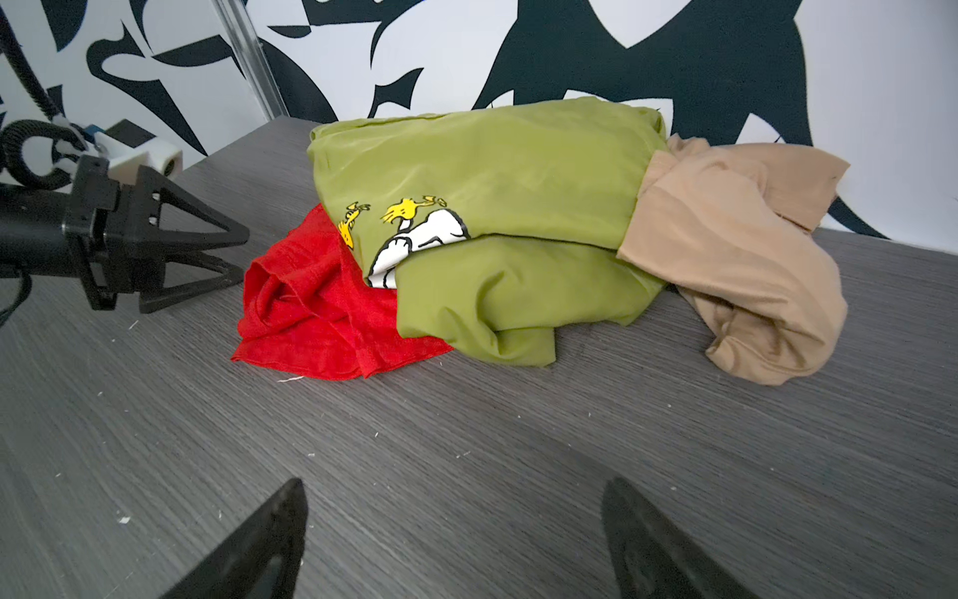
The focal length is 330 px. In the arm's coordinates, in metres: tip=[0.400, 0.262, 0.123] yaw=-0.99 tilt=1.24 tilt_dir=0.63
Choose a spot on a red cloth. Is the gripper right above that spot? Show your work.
Red cloth: at (317, 325)
Going straight down, the gripper lands at: (482, 563)
Error right in the picture ~ -0.128 m
Error up in the picture ~ 0.152 m
Picture right, in the arm's axes = (cos(yaw), sin(yaw)) = (cos(-0.99), sin(-0.99)) = (0.549, -0.836)
Picture up, in the arm's axes = (-sin(yaw), cos(yaw)) = (0.836, 0.549)
Move = error right * picture right + error up * picture up = -0.128 * (0.549, -0.836) + 0.152 * (0.836, 0.549) = (0.057, 0.190) m
Target = tip + move = (0.400, 0.262) + (0.057, 0.190) = (0.457, 0.452) m
Length of the move = sqrt(0.057**2 + 0.190**2) = 0.198 m
Lined up (within 0.02 m)? 0.198 >= 0.02, so no
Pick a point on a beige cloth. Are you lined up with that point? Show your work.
Beige cloth: at (733, 204)
Going straight down, the gripper lands at: (482, 563)
Error right in the picture ~ 0.184 m
Error up in the picture ~ 0.170 m
Picture right, in the arm's axes = (cos(yaw), sin(yaw)) = (cos(-0.99), sin(-0.99)) = (0.549, -0.836)
Picture up, in the arm's axes = (-sin(yaw), cos(yaw)) = (0.836, 0.549)
Move = error right * picture right + error up * picture up = 0.184 * (0.549, -0.836) + 0.170 * (0.836, 0.549) = (0.243, -0.060) m
Target = tip + move = (0.400, 0.262) + (0.243, -0.060) = (0.643, 0.202) m
Length of the move = sqrt(0.243**2 + (-0.060)**2) = 0.250 m
Lined up (within 0.02 m)? 0.250 >= 0.02, so no
